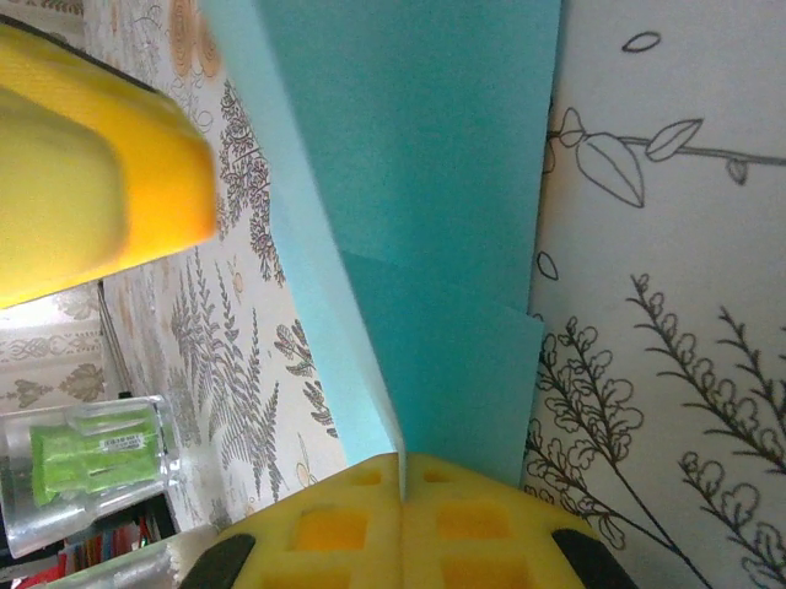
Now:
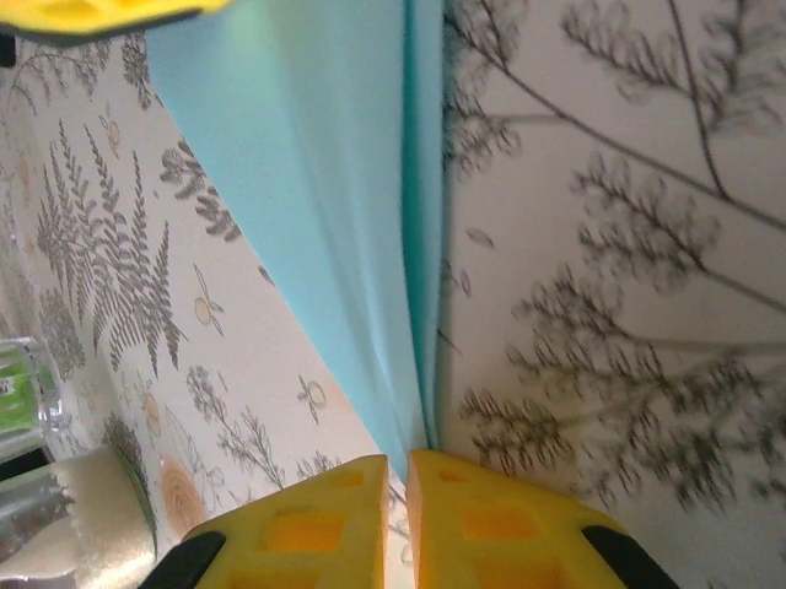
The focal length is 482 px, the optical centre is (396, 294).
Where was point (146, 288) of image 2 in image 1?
[256, 423]
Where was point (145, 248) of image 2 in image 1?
[257, 391]
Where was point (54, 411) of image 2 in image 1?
[173, 466]
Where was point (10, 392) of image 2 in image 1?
[140, 446]
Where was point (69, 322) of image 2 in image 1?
[190, 403]
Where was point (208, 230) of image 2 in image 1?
[313, 414]
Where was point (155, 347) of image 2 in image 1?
[259, 475]
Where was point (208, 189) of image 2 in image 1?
[315, 381]
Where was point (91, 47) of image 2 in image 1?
[225, 204]
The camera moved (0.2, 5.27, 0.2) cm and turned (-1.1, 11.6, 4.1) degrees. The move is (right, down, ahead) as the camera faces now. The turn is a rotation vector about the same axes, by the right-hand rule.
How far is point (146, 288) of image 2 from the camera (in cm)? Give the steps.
Match in image 1: (256, 423)
Lens distortion: small
Without the rotation = (256, 423) rotated by (1.1, -11.6, -4.1) degrees = (154, 437)
Parallax in y = 437 − 288 = 149 px
Pixels from centre = 437 − 294 = 143 px
Depth = (focal length × move down − pixels from centre × move ahead) ÷ parallax = (482 × 5.27 − 143 × 0.2) ÷ 149 = (2540.14 − 28.6) ÷ 149 = 2511.54 ÷ 149 = 16.9 cm
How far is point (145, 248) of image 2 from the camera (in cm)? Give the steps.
Match in image 1: (257, 391)
Lens distortion: small
Without the rotation = (257, 391) rotated by (1.1, -11.6, -4.1) degrees = (152, 403)
Parallax in y = 403 − 248 = 155 px
Pixels from centre = 403 − 294 = 109 px
Depth = (focal length × move down − pixels from centre × move ahead) ÷ parallax = (482 × 5.27 − 109 × 0.2) ÷ 155 = (2540.14 − 21.8) ÷ 155 = 2518.34 ÷ 155 = 16.2 cm
